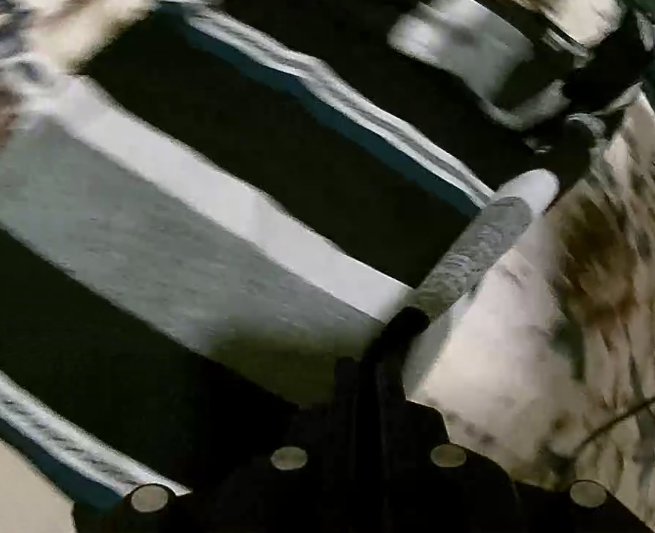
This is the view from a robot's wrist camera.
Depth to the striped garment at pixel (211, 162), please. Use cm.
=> It's 26.2cm away.
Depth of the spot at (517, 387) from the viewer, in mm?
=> Approximately 318mm.
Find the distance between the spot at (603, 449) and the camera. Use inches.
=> That's 13.7in.
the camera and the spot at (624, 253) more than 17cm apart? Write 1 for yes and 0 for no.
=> 1
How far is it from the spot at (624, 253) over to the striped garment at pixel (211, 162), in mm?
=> They're about 411mm apart.
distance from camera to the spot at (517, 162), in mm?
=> About 342mm.
